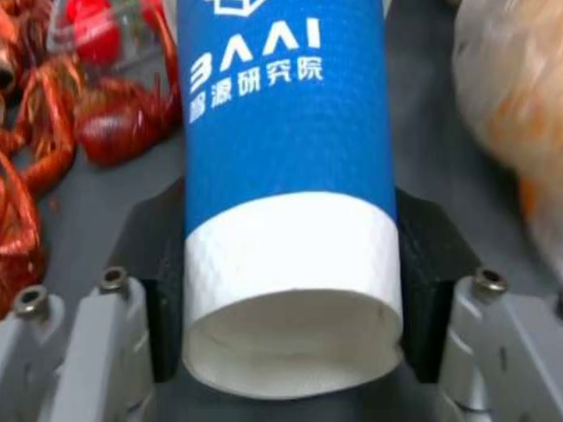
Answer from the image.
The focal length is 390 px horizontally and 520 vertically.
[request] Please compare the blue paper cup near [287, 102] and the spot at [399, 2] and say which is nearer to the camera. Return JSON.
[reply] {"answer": "blue paper cup near [287, 102]"}
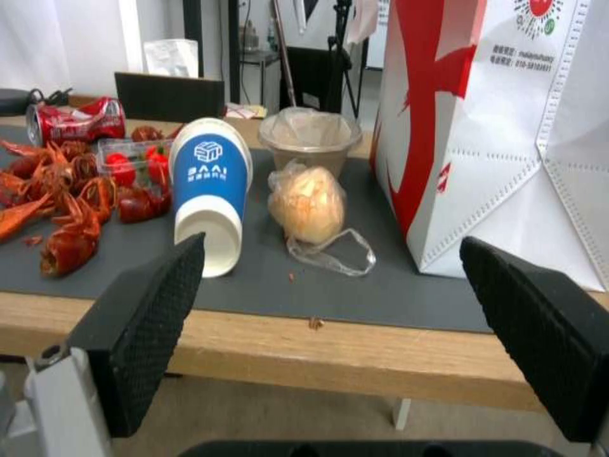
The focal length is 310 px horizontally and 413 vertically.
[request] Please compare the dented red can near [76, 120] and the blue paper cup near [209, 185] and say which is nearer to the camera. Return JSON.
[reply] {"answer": "blue paper cup"}
